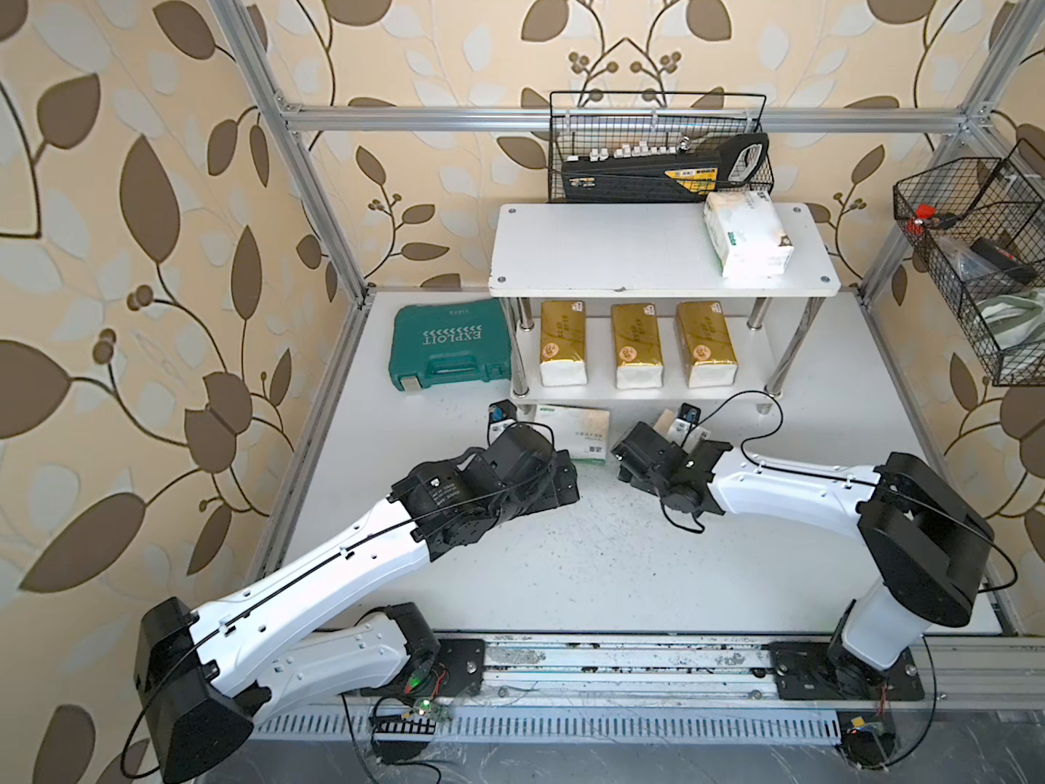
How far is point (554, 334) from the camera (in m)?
0.971
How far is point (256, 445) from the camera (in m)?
0.906
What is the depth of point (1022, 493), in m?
0.853
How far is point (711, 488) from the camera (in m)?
0.613
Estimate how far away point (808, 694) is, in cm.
73.1
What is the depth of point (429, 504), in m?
0.512
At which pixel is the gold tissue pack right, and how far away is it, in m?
(709, 357), 0.935 m
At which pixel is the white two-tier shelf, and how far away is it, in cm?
(604, 256), 79.6 cm
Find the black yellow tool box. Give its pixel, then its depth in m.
(680, 169), 0.819 m
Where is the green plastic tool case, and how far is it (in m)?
(453, 341), 1.070 m
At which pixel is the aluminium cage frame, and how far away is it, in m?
(306, 129), 0.966 m
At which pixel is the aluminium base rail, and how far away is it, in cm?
(533, 689), 74.0 cm
